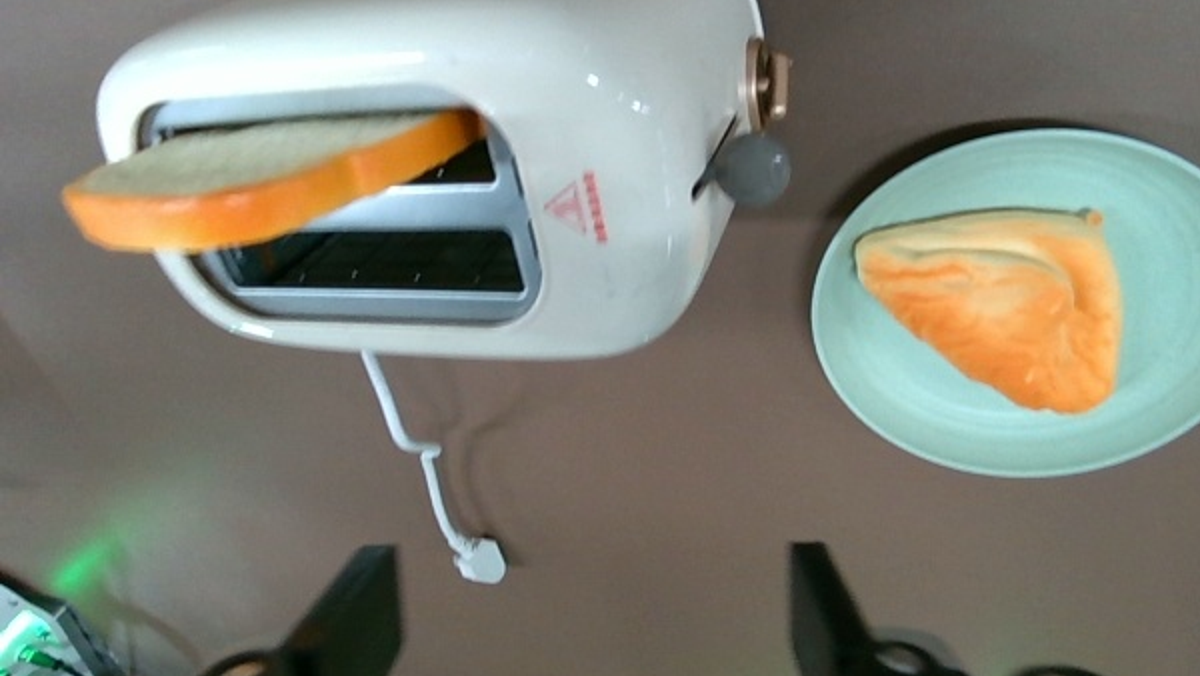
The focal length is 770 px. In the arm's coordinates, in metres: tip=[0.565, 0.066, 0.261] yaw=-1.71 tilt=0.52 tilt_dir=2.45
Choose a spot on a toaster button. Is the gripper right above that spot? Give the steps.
Toaster button: pixel (753, 169)
Where the gripper would land: (784, 108)
Error right in the image ≈ 0.007 m, ignoring height (the point only appears left of the landing spot because of the viewpoint)
Error up in the image ≈ 0.027 m, ignoring height (the point only appears below the landing spot because of the viewpoint)
Image right, in the arm's axes = (cos(yaw), sin(yaw)) = (cos(-1.71), sin(-1.71)) = (-0.139, -0.990)
Image up, in the arm's axes = (-sin(yaw), cos(yaw)) = (0.990, -0.139)
Move = error right * image right + error up * image up = 0.007 * (-0.139, -0.990) + 0.027 * (0.990, -0.139) = (0.026, -0.011) m
New position = tip + move = (0.565, 0.066) + (0.026, -0.011) = (0.591, 0.055) m
Length of the move = sqrt(0.026^2 + (-0.011)^2) = 0.028 m
Lined up (within 0.02 m)? 0.028 >= 0.02, so no
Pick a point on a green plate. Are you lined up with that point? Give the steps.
Green plate: pixel (1181, 243)
Where the gripper would land: (784, 108)
Error right in the image ≈ 0.183 m
Error up in the image ≈ -0.047 m
Image right, in the arm's axes = (cos(yaw), sin(yaw)) = (cos(-1.71), sin(-1.71)) = (-0.139, -0.990)
Image up, in the arm's axes = (-sin(yaw), cos(yaw)) = (0.990, -0.139)
Move = error right * image right + error up * image up = 0.183 * (-0.139, -0.990) + (-0.047) * (0.990, -0.139) = (-0.072, -0.175) m
New position = tip + move = (0.565, 0.066) + (-0.072, -0.175) = (0.493, -0.109) m
Length of the move = sqrt((-0.072)^2 + (-0.175)^2) = 0.189 m
Lined up (within 0.02 m)? 0.189 >= 0.02, so no
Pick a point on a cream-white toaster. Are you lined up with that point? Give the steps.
Cream-white toaster: pixel (601, 43)
Where the gripper would land: (784, 108)
Error right in the image ≈ -0.037 m
Error up in the image ≈ 0.069 m
Image right, in the arm's axes = (cos(yaw), sin(yaw)) = (cos(-1.71), sin(-1.71)) = (-0.139, -0.990)
Image up, in the arm's axes = (-sin(yaw), cos(yaw)) = (0.990, -0.139)
Move = error right * image right + error up * image up = -0.037 * (-0.139, -0.990) + 0.069 * (0.990, -0.139) = (0.073, 0.027) m
New position = tip + move = (0.565, 0.066) + (0.073, 0.027) = (0.638, 0.093) m
Length of the move = sqrt(0.073^2 + 0.027^2) = 0.078 m
Lined up (within 0.02 m)? 0.078 >= 0.02, so no
